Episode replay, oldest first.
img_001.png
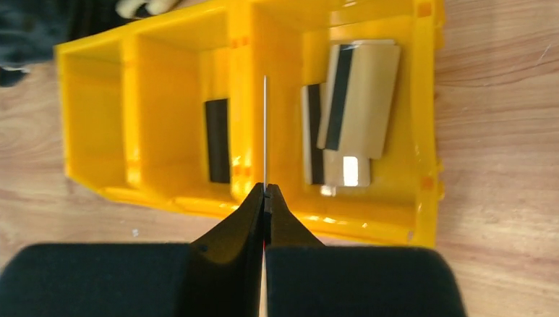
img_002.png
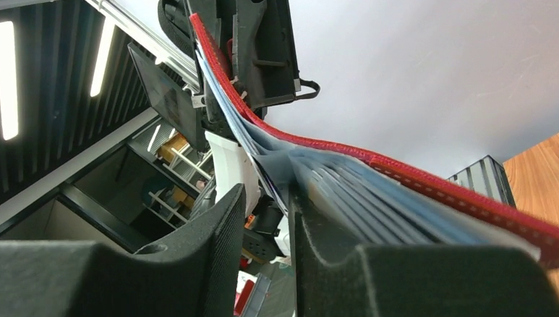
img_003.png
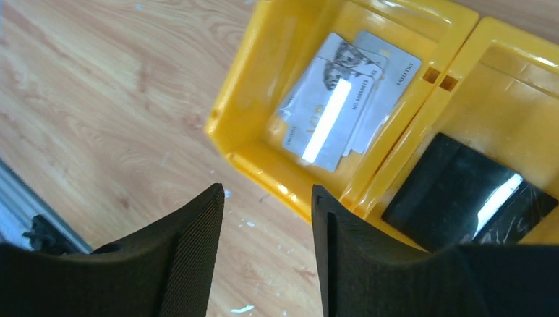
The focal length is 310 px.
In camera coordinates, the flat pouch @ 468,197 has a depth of 22.9 cm.
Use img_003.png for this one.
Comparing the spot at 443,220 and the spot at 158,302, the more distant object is the spot at 443,220.
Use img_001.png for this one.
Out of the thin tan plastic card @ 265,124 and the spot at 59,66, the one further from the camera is the spot at 59,66.
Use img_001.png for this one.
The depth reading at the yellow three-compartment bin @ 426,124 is 15.8 cm.
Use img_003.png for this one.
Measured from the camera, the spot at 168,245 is 7.9 cm away.
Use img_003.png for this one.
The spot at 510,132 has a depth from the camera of 21.3 cm.
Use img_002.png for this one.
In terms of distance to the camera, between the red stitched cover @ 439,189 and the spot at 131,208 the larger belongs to the spot at 131,208.
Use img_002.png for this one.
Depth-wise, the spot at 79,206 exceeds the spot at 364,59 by 311.6 cm.
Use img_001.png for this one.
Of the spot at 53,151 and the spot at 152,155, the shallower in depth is the spot at 152,155.
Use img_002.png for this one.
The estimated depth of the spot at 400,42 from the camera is 54.8 cm.
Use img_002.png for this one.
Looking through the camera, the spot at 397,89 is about 59.8 cm away.
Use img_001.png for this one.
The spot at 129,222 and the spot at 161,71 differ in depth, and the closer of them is the spot at 161,71.
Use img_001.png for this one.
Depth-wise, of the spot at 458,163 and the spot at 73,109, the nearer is the spot at 458,163.
